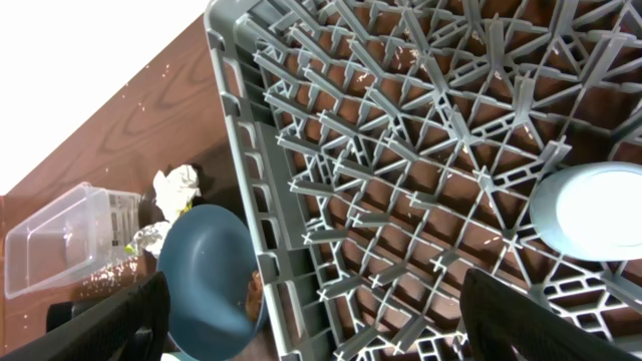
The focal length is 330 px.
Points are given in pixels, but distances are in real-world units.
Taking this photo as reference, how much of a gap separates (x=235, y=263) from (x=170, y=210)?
149 mm

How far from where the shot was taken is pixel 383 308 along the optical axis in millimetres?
333

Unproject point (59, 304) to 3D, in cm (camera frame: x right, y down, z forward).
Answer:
(-52.0, 25.3, 64.9)

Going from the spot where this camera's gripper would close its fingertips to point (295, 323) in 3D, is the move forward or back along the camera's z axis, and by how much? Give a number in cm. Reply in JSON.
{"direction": "forward", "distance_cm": 22.7}

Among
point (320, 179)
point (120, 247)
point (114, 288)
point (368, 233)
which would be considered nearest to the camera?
point (368, 233)

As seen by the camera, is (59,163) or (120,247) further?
(59,163)

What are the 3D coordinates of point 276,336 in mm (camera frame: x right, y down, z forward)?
(-39, 146, 301)

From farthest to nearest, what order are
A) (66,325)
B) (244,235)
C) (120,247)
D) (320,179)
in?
(120,247)
(244,235)
(320,179)
(66,325)

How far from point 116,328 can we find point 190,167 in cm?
46.0

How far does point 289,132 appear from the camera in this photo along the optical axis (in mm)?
422

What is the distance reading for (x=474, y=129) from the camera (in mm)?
311

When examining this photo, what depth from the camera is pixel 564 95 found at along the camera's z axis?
278mm

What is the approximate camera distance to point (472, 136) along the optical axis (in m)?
0.311

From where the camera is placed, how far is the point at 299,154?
0.424m

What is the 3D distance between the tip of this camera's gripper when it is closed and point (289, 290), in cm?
25.4

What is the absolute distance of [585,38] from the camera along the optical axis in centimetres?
27.7

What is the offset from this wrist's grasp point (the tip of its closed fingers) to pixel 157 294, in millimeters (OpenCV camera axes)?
(-47, -1, 0)

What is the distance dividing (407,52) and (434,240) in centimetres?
20.8

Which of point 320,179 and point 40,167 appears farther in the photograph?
point 40,167

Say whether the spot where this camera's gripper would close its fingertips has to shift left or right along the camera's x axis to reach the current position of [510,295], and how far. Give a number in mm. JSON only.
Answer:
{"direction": "right", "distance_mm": 48}

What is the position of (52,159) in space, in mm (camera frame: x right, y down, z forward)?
(-658, -47, 799)

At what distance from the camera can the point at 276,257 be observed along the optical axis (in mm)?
335

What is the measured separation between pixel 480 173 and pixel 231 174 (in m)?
0.335

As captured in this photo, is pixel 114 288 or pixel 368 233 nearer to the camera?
pixel 368 233

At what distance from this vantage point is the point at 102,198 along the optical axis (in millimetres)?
524

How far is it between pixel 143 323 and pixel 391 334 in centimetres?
30.8

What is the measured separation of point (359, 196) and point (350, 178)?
0.026 meters
